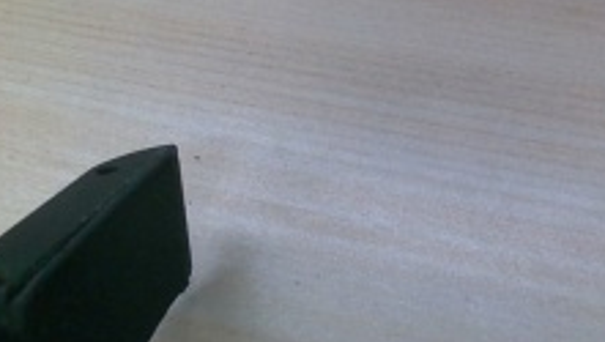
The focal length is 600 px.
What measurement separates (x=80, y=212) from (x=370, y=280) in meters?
0.051

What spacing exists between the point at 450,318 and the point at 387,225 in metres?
0.019

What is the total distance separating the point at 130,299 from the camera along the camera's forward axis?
0.080 metres

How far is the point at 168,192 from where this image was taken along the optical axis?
8.8 cm

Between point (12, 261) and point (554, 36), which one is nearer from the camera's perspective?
point (12, 261)

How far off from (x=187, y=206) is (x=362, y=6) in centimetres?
5.5

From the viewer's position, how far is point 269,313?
0.353ft

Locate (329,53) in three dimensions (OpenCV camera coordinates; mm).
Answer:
(6, -25, 125)

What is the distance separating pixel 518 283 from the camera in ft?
0.326

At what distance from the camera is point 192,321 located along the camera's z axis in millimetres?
110

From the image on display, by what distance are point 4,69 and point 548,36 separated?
11.8cm

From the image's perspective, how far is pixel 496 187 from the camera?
0.105 meters

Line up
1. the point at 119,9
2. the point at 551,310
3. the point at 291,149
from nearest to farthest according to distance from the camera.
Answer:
the point at 551,310 < the point at 291,149 < the point at 119,9

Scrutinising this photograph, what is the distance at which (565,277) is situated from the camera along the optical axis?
9.8 centimetres

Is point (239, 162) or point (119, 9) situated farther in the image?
point (119, 9)

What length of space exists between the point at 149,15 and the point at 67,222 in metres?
0.078

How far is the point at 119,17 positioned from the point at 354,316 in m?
0.085

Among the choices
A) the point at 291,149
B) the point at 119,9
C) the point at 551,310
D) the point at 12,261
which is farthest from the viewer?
the point at 119,9

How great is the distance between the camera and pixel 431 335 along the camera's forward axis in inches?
3.92

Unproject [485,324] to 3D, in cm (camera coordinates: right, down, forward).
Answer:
(3.1, 2.6, 9.8)

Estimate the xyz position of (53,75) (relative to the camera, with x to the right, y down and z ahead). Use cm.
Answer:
(-5.2, -2.1, 13.7)

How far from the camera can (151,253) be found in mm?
84

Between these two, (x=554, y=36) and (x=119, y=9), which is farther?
(x=119, y=9)
